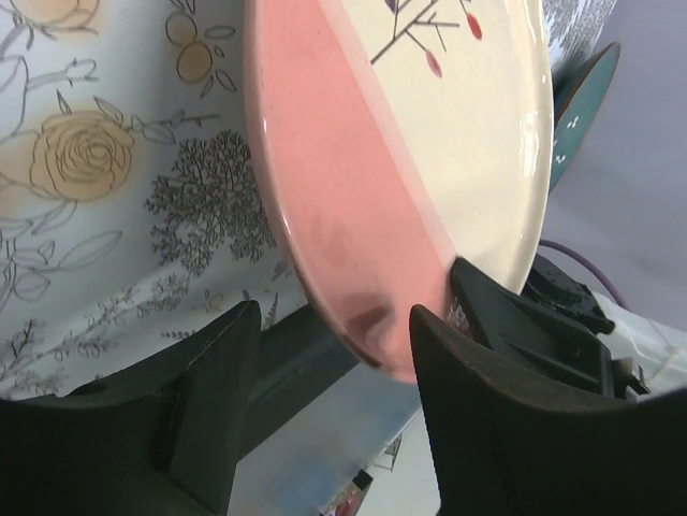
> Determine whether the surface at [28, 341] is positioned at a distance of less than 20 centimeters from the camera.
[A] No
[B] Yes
[B] Yes
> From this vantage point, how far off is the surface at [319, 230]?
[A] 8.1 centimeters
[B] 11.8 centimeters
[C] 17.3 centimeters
[B] 11.8 centimeters
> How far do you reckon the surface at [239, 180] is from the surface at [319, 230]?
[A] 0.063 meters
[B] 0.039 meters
[A] 0.063 meters
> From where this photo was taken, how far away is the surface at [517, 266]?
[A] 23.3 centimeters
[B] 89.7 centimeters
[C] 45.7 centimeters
[A] 23.3 centimeters
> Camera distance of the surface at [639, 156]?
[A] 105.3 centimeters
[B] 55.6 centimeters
[B] 55.6 centimeters
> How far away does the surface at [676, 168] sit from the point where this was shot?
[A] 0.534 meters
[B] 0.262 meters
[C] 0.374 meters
[A] 0.534 meters
